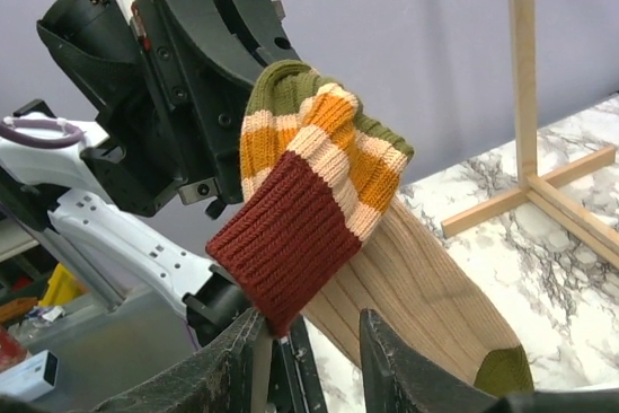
[request] Report the distance the dark red ribbed cuff @ (285,244) lies ahead of the fingertips along the gripper's heading. Answer in cm. Use a full sentence.
[reply] Along the tool axis, the dark red ribbed cuff @ (285,244) sits beyond the tool tip by 0.8 cm.
[request] How far left/right must the TCP travel to sit in line with the dark red ribbed cuff @ (285,244) in cm? Use a full sentence.
[reply] The off-center distance of the dark red ribbed cuff @ (285,244) from the gripper centerline is 0.7 cm to the left.
